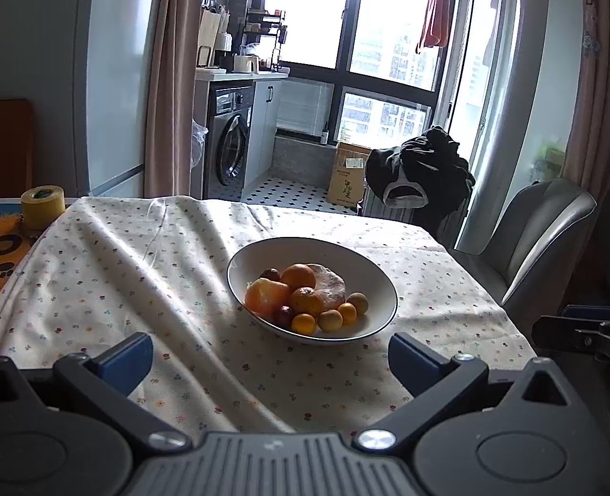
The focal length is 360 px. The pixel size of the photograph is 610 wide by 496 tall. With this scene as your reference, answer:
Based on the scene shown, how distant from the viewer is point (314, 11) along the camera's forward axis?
246.9cm

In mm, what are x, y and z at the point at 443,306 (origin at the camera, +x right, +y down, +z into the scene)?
(202, 83, 486)

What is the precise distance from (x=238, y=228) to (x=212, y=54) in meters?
1.55

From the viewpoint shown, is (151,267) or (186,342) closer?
(186,342)

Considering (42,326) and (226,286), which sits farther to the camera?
(226,286)

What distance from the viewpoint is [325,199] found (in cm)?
271.4

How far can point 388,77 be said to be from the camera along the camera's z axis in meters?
2.59

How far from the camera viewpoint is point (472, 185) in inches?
52.94

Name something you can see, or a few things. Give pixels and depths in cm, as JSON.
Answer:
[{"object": "plastic-wrapped fruit", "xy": [331, 286], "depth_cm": 43.7}, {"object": "grey chair", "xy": [551, 237], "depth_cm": 88.3}, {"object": "yellow tape roll", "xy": [44, 207], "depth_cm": 45.5}, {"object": "flowered cloth", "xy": [132, 276], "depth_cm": 39.8}, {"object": "white bowl", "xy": [365, 278], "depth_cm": 46.9}, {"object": "fridge", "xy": [79, 64], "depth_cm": 76.5}]

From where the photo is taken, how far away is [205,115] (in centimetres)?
160.1

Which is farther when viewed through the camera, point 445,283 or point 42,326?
point 445,283

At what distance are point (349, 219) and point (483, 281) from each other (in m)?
0.76

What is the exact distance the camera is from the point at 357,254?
492mm

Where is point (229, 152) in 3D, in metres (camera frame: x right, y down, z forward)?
(-0.423, -0.542, 1.954)

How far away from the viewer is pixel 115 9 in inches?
30.88

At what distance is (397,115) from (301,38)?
40.15 inches

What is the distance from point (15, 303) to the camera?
12.09 inches

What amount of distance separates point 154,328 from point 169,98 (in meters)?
1.09
